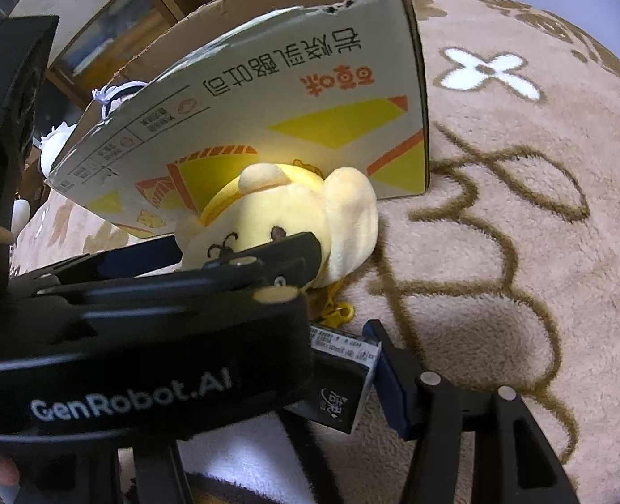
At what distance from the camera does the plush at x=292, y=221 appear? A rough figure will do. Say it as you would aloud. one hundred ten millimetres
Which object has the greater depth, the surface at x=497, y=378 or the blanket at x=520, y=180? the blanket at x=520, y=180
How far from the camera would you say the surface at x=336, y=88 is? A rough figure will do. Say it as you would aloud. eighty-five millimetres
How far apart are the small dark carton at x=337, y=386 and the blanket at x=520, y=180 in real space, point to point? A rough figure will do. Say it as you would aloud. one hundred forty-five millimetres
Tell me the distance from the camera to the small dark carton at x=337, y=386. A rough figure will do. Say it as you would aloud. ninety millimetres
From this vantage point, how far off is the surface at x=482, y=83? A rough figure will do. Say it as you would aloud. one hundred fifty-two millimetres
